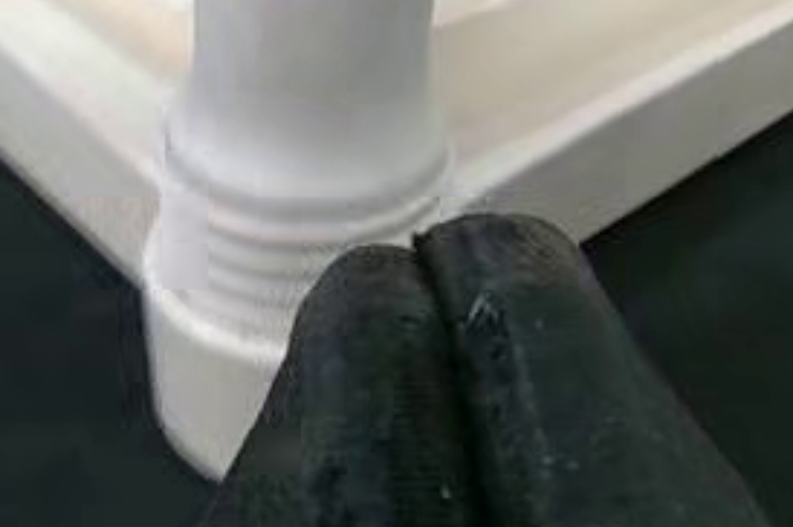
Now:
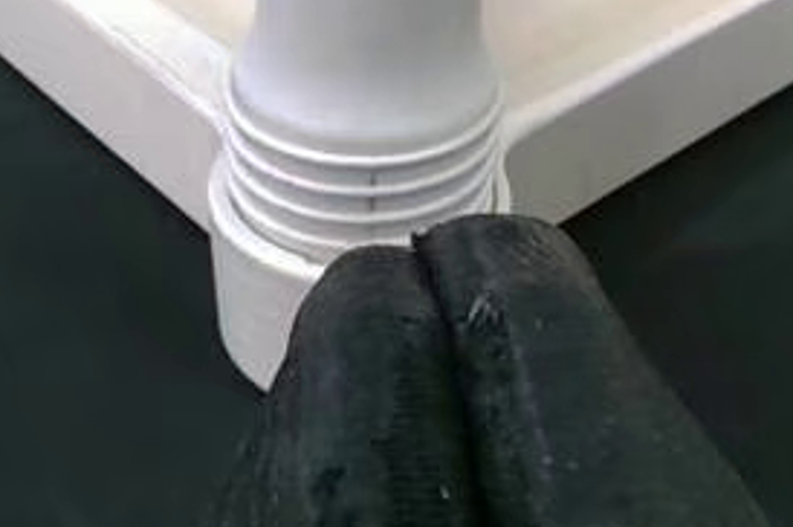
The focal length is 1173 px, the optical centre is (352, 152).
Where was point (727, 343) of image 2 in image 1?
hidden
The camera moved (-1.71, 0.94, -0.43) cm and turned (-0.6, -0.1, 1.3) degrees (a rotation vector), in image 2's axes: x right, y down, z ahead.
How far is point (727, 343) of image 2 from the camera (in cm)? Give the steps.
Match in image 1: hidden, so can't triangulate
Depth by eye ≈ 20.9 cm
